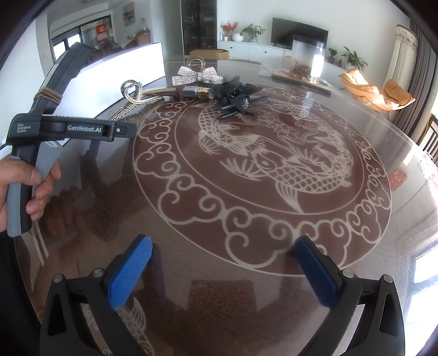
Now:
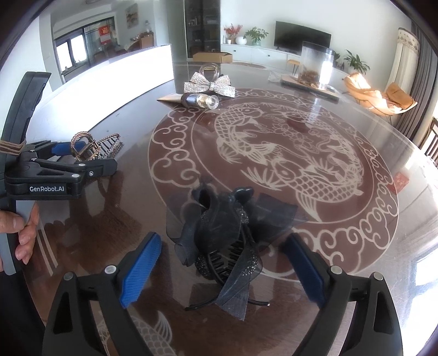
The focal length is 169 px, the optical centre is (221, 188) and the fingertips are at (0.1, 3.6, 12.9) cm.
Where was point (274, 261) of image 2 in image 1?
[250, 252]
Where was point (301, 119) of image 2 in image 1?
[288, 111]
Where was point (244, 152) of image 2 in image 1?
[225, 144]
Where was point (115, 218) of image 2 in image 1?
[100, 209]
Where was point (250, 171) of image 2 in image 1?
[229, 161]
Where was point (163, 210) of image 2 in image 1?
[143, 200]
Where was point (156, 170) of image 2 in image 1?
[140, 163]
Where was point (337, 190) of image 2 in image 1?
[322, 181]
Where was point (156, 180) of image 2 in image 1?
[138, 173]
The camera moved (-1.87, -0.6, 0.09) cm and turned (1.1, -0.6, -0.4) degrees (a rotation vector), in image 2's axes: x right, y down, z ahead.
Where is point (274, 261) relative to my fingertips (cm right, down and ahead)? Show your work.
Same point in image 1: (250, 252)
Lens distortion: too large to triangulate
Depth ≈ 11.1 cm
Right of the camera ≈ 3.8 cm
Down from the camera ≈ 5.4 cm
Offset = (right, down, depth) − fingertips = (3.8, 5.4, 11.1) − (0.1, 3.6, 12.9) = (3.7, 1.8, -1.8) cm
Would the fingertips close on that exact spot? maybe
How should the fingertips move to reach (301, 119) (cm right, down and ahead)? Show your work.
Same point in image 1: (288, 111)
Lens distortion: too large to triangulate
Depth ≈ 23.3 cm
Right of the camera ≈ 12.8 cm
Down from the camera ≈ -11.0 cm
Offset = (right, down, depth) − fingertips = (12.8, -11.0, 23.3) − (0.1, 3.6, 12.9) = (12.7, -14.6, 10.4) cm
Would the fingertips close on that exact spot? no
